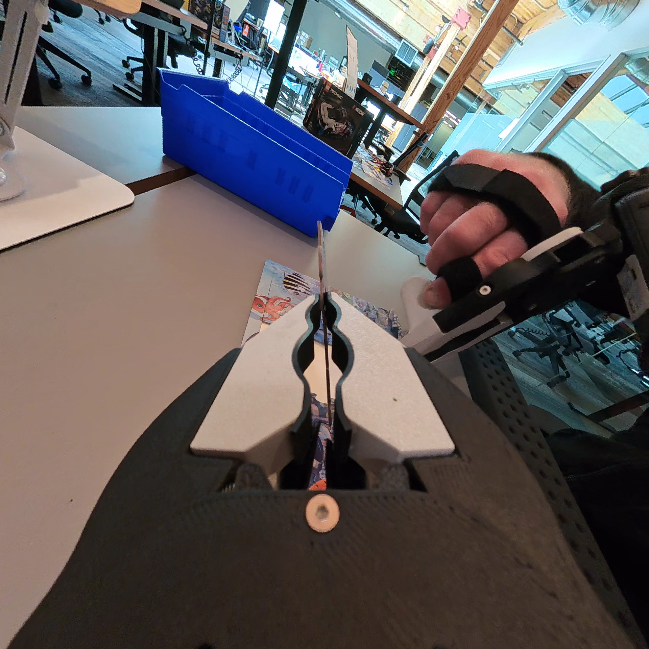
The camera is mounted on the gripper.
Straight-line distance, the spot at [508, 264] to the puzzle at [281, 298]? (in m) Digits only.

0.227

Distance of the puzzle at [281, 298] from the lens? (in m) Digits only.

0.321

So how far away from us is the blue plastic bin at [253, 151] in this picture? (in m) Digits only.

0.392

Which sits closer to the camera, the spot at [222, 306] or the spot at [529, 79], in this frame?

spot at [222, 306]

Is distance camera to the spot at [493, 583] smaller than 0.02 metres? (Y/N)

N.

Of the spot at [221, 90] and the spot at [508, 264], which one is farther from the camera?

spot at [221, 90]

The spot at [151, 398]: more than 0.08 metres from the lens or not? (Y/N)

Y.

